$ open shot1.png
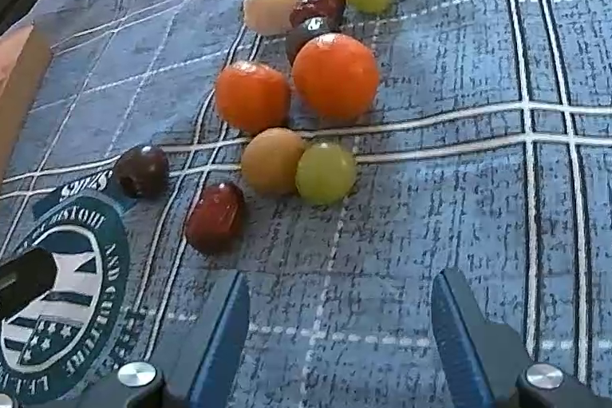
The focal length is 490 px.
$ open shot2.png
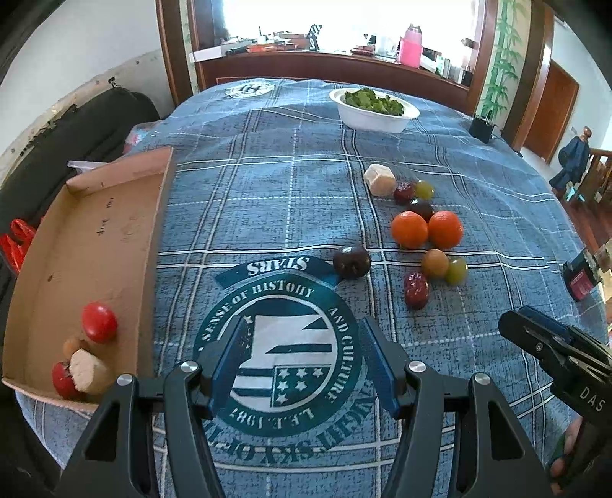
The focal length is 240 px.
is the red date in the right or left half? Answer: right
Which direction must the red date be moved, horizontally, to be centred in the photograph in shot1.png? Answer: right
